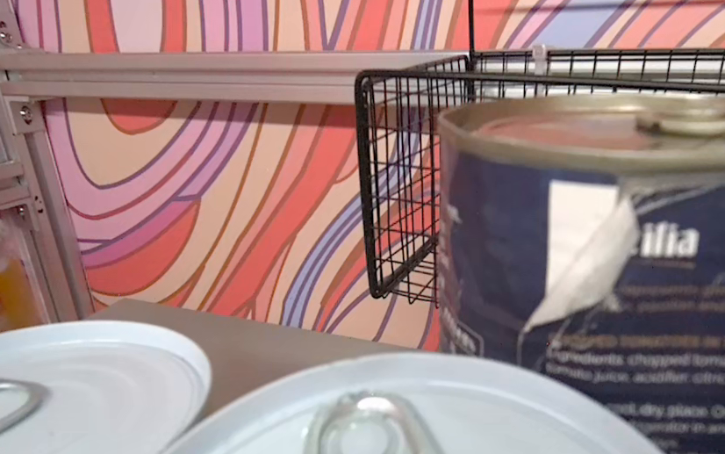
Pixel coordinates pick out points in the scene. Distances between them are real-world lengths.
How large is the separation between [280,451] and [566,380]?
46 mm

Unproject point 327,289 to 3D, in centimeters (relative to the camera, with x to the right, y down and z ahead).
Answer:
(-2.9, 5.4, 51.9)

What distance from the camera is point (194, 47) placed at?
514mm

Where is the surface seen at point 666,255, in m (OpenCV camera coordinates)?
(0.042, 0.004, 0.078)

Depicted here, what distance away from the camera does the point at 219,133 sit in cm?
52.6

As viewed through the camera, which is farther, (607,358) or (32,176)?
(32,176)

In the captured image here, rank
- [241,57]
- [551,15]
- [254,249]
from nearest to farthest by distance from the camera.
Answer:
1. [551,15]
2. [241,57]
3. [254,249]

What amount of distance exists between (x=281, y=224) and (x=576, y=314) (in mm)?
450

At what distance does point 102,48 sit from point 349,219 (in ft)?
0.821

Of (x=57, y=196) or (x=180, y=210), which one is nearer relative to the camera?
(x=180, y=210)

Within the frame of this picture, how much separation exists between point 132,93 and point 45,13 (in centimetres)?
12.2

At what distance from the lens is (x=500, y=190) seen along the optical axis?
9.0 cm

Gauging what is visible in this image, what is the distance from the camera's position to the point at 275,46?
48.3cm

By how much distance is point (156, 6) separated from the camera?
0.519 metres

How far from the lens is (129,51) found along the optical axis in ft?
1.778

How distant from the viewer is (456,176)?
10.0cm

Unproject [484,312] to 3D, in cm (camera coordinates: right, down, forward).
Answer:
(2.1, 1.4, 9.7)

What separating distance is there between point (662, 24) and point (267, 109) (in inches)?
11.40

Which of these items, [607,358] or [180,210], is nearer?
[607,358]

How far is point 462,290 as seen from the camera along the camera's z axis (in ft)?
0.337

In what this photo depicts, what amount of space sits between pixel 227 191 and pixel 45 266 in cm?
21.9

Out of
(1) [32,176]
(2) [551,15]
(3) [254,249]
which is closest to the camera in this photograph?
(2) [551,15]

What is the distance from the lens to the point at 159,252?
23.25 inches
